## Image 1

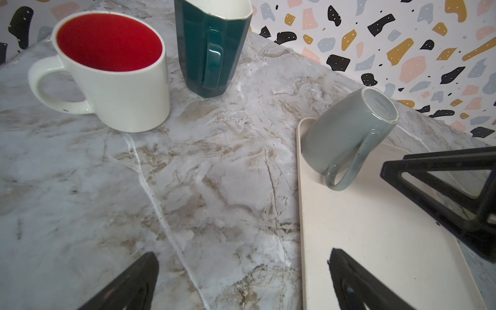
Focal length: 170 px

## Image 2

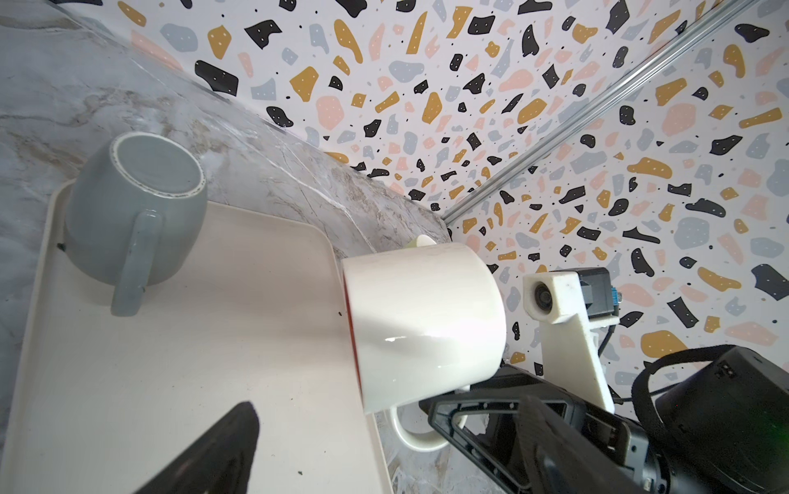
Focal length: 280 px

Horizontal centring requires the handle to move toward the right.
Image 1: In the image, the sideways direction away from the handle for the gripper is right.
